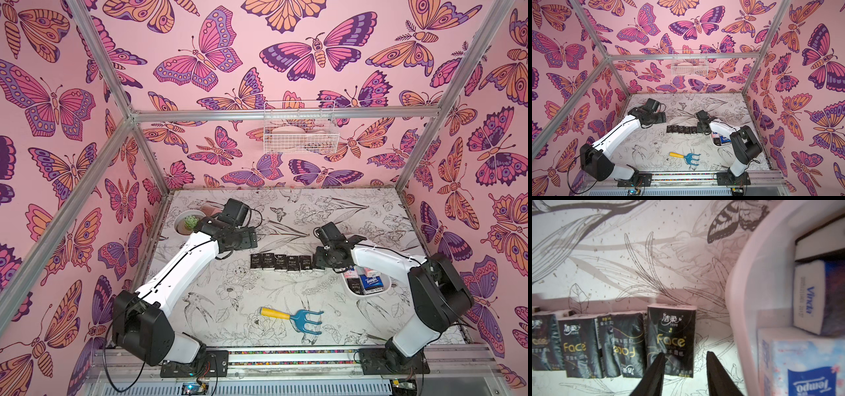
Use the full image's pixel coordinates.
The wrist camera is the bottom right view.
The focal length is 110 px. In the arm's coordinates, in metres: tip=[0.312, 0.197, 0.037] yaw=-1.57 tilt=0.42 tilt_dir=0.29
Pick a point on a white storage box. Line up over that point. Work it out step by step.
White storage box: at (760, 285)
Spot straight below the gripper: (687, 355)
Gap right in the image ≈ 0.071 m
Gap up in the image ≈ 0.060 m
Image right, in the arm's axes = (cos(yaw), sin(yaw)) = (cos(-1.57), sin(-1.57)) = (0.001, -1.000)
Image up, in the arm's axes = (-sin(yaw), cos(yaw)) = (1.000, 0.001)
Move = gap right × image right + gap up × image up = 0.071 × (0.001, -1.000) + 0.060 × (1.000, 0.001) = (0.060, -0.071) m
Target = tip + move = (0.312, 0.197) + (0.060, -0.071) = (0.372, 0.126) m
Length of the move = √(0.060² + (-0.071)²) = 0.093 m
Lined up before moving (within 0.02 m)? 0.093 ≥ 0.02, so no
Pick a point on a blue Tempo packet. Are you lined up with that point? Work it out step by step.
Blue Tempo packet: at (810, 378)
Spot straight below the gripper: (687, 355)
Gap right in the image ≈ 0.093 m
Gap up in the image ≈ -0.005 m
Image right, in the arm's axes = (cos(yaw), sin(yaw)) = (cos(-1.57), sin(-1.57)) = (0.001, -1.000)
Image up, in the arm's axes = (-sin(yaw), cos(yaw)) = (1.000, 0.001)
Move = gap right × image right + gap up × image up = 0.093 × (0.001, -1.000) + (-0.005) × (1.000, 0.001) = (-0.005, -0.093) m
Target = tip + move = (0.312, 0.197) + (-0.005, -0.093) = (0.307, 0.104) m
Length of the move = √((-0.005)² + (-0.093)²) = 0.093 m
Lined up (within 0.02 m)? 0.093 ≥ 0.02, so no
